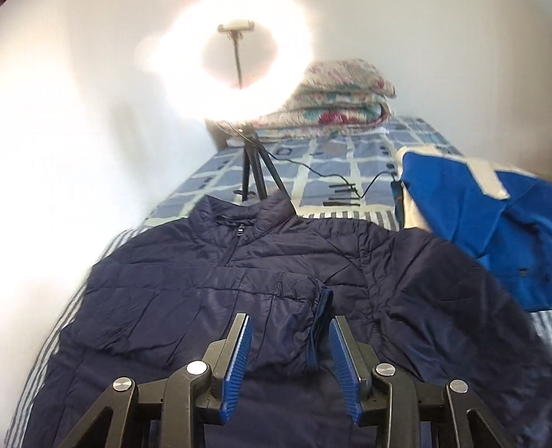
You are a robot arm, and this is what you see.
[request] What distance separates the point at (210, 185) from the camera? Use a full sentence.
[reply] In camera coordinates, the point at (210, 185) has a depth of 0.741 m.
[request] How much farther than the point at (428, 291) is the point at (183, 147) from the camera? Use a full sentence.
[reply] Compared with the point at (428, 291), the point at (183, 147) is farther from the lens by 0.701 m.
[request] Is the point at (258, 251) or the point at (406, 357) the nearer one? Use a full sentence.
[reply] Comparing the point at (258, 251) with the point at (406, 357), the nearer to the camera is the point at (406, 357).
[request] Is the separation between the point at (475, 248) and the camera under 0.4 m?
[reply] yep
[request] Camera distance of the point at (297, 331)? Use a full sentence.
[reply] The point at (297, 331) has a depth from the camera of 0.259 m.
